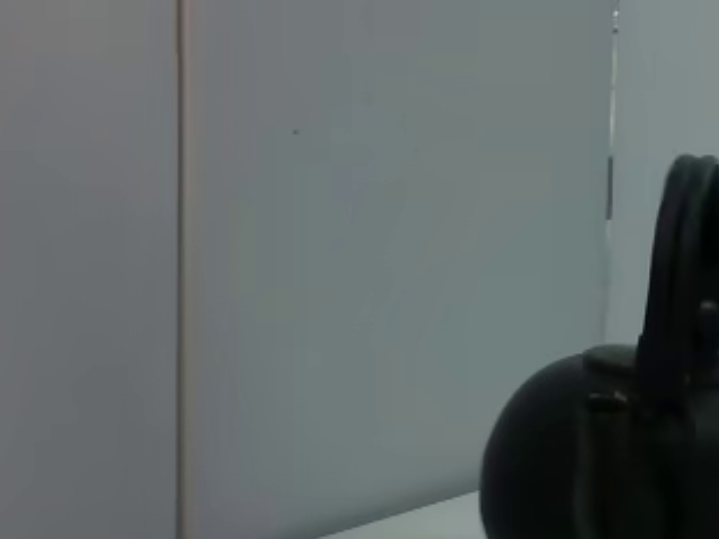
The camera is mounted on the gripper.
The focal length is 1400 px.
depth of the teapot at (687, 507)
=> The teapot at (687, 507) sits about 37.7 cm away.
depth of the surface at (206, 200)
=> The surface at (206, 200) sits about 67.0 cm away.
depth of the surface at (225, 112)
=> The surface at (225, 112) sits about 67.6 cm away.
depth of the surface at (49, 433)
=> The surface at (49, 433) sits about 60.8 cm away.
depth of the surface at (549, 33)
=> The surface at (549, 33) sits about 89.8 cm away.
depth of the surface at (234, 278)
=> The surface at (234, 278) sits about 68.8 cm away.
